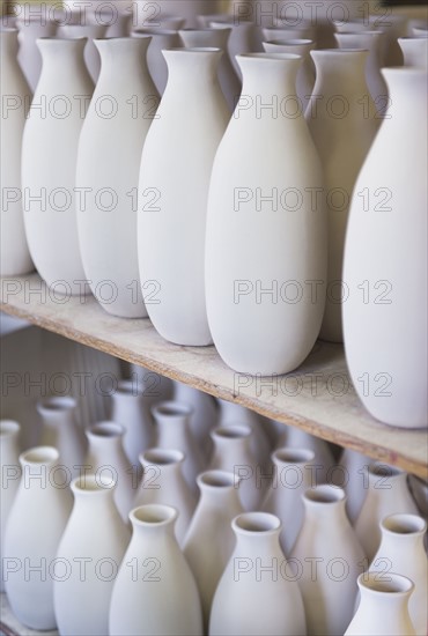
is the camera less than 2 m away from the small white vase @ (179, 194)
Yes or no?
yes
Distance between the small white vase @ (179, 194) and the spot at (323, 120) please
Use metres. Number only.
0.14
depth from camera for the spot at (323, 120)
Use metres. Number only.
1.31
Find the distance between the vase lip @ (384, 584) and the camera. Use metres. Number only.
1.31
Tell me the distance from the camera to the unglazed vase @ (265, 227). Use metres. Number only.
1.22
